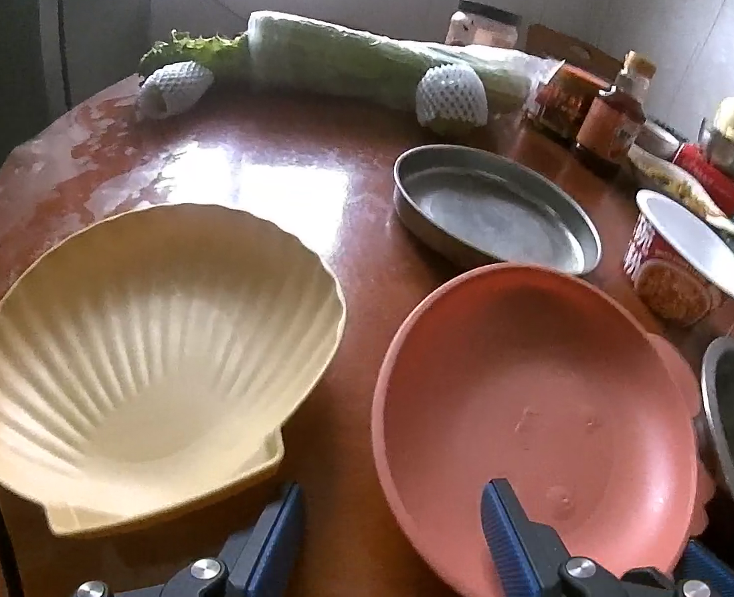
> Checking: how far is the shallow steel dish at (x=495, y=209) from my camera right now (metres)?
0.269 metres
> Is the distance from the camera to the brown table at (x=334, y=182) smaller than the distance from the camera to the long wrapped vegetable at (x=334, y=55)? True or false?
True
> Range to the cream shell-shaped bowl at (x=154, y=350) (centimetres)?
14.8 centimetres
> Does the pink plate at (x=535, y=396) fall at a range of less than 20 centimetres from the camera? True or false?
True
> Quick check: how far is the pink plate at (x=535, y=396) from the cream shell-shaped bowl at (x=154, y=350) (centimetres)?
15.8 centimetres
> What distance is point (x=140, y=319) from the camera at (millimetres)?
155 millimetres
